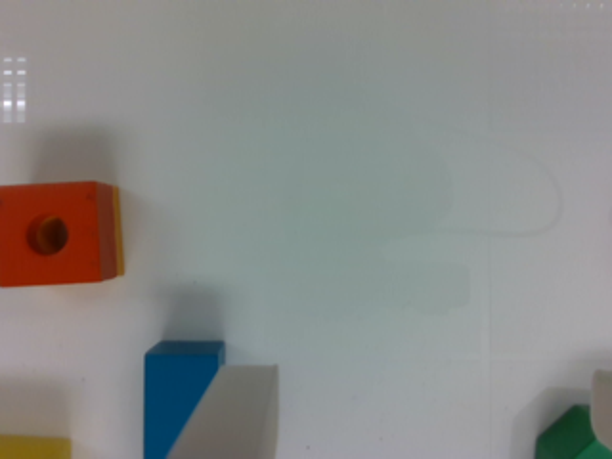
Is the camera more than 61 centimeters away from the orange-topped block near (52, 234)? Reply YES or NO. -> NO
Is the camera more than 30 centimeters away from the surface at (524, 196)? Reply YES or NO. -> NO
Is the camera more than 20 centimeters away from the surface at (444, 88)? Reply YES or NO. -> YES
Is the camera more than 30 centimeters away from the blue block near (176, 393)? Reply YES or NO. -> NO
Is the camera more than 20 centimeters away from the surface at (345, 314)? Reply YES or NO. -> YES
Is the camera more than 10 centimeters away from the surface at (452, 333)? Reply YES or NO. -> YES
